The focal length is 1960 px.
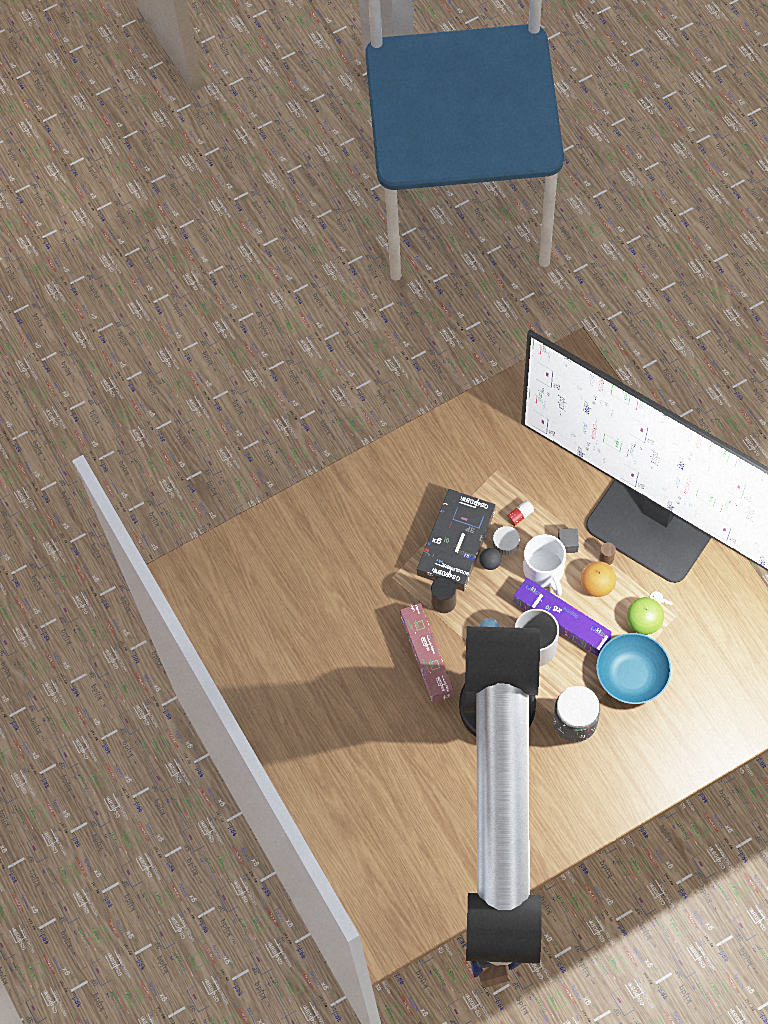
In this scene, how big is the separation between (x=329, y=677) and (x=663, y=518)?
28.01 inches

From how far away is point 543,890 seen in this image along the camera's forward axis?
172.73 inches

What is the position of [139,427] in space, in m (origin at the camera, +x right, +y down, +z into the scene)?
(-0.605, -0.209, 4.864)

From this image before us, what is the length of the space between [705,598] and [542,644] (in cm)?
32.8

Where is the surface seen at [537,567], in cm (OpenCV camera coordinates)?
(29.7, 10.7, 379.7)

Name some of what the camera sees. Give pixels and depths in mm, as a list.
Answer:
- cylinder (443, 594): 3704 mm
- box (426, 653): 3699 mm

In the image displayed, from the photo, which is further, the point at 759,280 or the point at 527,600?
the point at 759,280

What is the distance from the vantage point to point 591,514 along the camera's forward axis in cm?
383.0

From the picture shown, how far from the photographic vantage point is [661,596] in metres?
3.766

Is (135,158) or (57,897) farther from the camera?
(135,158)

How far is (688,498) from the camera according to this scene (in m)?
3.616

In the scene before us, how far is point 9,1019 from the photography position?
4.137m

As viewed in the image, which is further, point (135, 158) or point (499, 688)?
point (135, 158)

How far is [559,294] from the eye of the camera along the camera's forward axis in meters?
4.967

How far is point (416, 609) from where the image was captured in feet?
12.250

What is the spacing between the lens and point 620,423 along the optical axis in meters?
3.528

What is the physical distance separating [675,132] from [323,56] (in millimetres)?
962

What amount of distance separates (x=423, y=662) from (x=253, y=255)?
1695 millimetres
